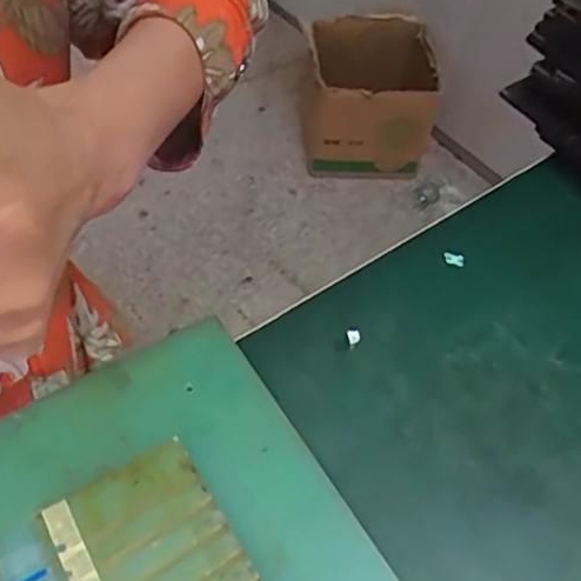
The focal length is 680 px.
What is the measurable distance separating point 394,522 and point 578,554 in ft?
0.259

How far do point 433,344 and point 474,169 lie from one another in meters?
1.191

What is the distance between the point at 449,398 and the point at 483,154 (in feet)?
3.774

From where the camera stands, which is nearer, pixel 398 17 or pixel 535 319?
pixel 535 319

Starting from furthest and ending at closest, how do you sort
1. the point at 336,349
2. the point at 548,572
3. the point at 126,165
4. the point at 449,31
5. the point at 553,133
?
the point at 449,31, the point at 553,133, the point at 336,349, the point at 548,572, the point at 126,165

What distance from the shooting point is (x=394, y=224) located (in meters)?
1.378

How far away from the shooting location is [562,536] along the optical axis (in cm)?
29.7

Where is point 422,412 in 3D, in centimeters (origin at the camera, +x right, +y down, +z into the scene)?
(6.3, 5.7, 32.5)

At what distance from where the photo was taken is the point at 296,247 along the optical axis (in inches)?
52.14

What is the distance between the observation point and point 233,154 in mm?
1398

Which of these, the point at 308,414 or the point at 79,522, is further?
the point at 308,414

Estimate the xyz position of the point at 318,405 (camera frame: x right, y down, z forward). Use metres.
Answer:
(0.013, 0.054, 0.322)

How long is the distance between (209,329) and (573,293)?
203 millimetres

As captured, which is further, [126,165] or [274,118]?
[274,118]

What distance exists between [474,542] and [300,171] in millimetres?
1161

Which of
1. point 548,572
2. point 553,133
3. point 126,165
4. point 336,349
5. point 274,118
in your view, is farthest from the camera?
point 274,118

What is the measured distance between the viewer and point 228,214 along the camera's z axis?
134.5cm

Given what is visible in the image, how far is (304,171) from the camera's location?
4.561ft

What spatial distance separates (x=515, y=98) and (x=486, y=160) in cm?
101.7

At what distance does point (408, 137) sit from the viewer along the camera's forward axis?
1.336 metres

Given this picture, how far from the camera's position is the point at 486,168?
56.17 inches

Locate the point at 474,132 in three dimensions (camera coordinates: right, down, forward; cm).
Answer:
(37.3, -32.0, 135.2)

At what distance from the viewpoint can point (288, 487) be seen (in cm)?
29.7
